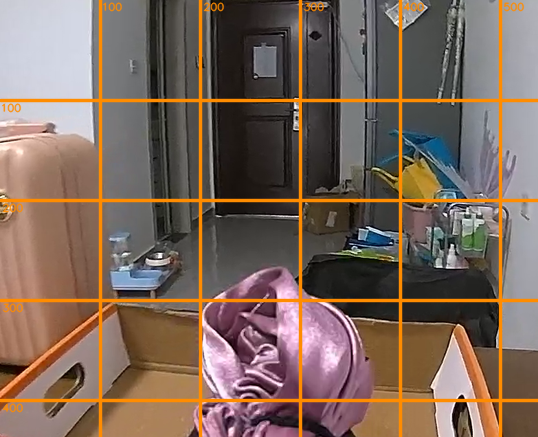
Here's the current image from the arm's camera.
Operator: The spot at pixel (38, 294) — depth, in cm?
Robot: About 44 centimetres.
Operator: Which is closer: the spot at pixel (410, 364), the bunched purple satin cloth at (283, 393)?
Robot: The bunched purple satin cloth at (283, 393).
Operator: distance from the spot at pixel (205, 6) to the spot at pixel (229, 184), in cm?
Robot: About 173 centimetres.
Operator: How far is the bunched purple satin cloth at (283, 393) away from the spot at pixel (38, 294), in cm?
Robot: About 39 centimetres.
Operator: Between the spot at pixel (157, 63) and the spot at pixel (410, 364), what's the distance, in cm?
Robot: About 360 centimetres.
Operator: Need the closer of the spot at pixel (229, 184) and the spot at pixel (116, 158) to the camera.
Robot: The spot at pixel (116, 158).
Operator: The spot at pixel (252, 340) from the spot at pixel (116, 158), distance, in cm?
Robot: About 299 centimetres.
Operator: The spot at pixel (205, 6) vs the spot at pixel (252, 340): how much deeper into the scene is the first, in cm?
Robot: About 437 centimetres.
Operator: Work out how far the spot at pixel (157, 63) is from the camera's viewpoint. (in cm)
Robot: About 365 centimetres.
